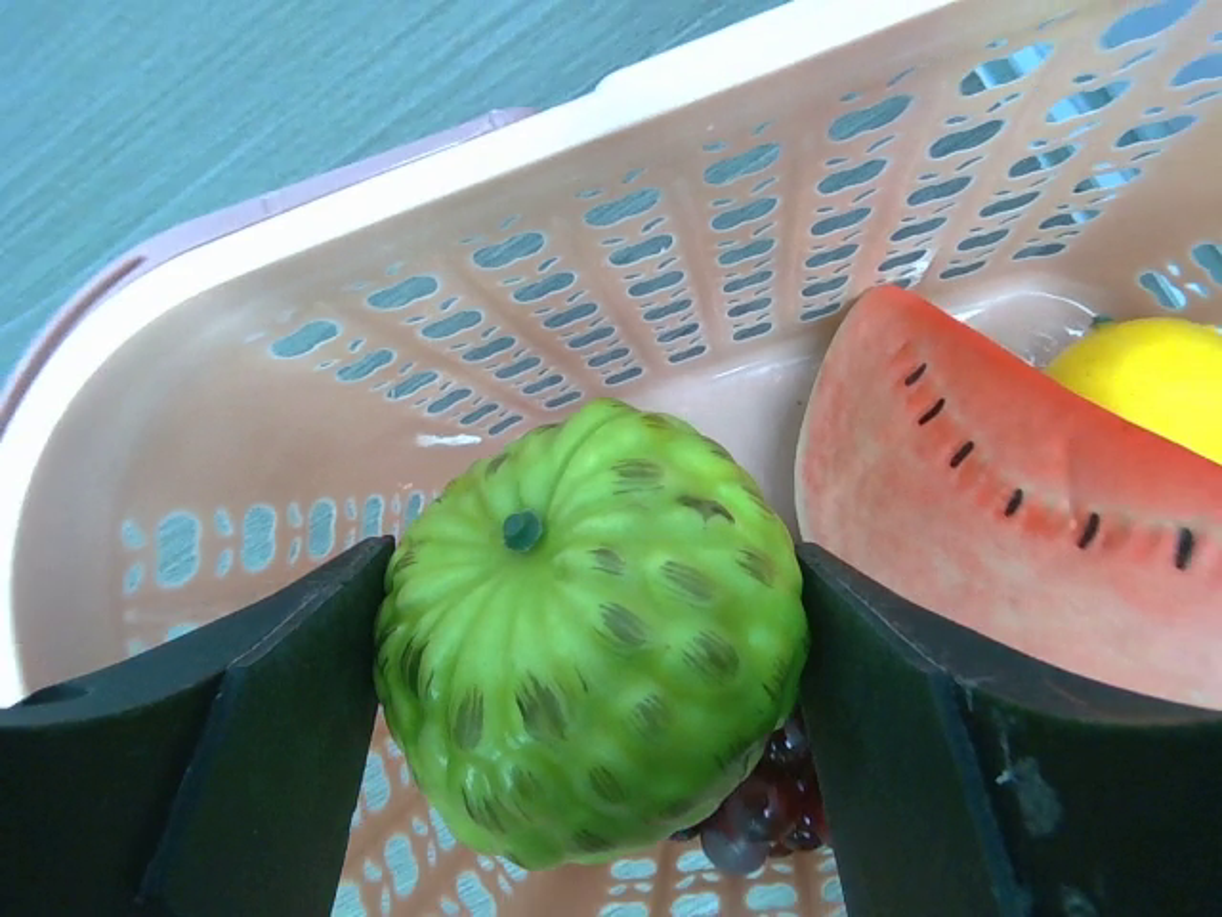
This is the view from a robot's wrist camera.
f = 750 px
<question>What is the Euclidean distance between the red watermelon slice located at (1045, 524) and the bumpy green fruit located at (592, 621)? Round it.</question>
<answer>~12 cm</answer>
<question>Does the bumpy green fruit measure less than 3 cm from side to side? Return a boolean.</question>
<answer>False</answer>
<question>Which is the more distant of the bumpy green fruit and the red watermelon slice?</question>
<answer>The red watermelon slice</answer>
